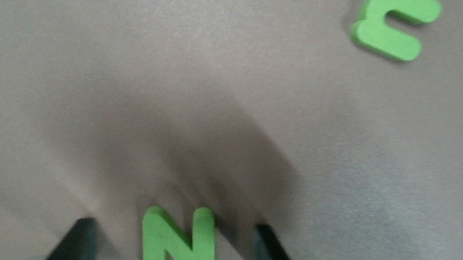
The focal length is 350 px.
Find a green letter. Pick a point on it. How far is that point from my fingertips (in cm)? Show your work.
Where the fingertips would meet: pixel (173, 245), depth ≈ 16.4 cm
Green letter: pixel (163, 237), depth ≈ 14.4 cm
Forward = object depth − fingertip depth = 14.4 − 16.4 = -2.0 cm
Right of the fingertips ≈ -0.3 cm
Down from the fingertips ≈ -1.1 cm
Total distance = √(forward² + right² + down²) = √((-2.0)² + (-0.3)² + (-1.1)²) = 2.3 cm
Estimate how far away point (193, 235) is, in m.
0.14
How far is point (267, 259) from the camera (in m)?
0.13
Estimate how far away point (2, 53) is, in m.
0.14
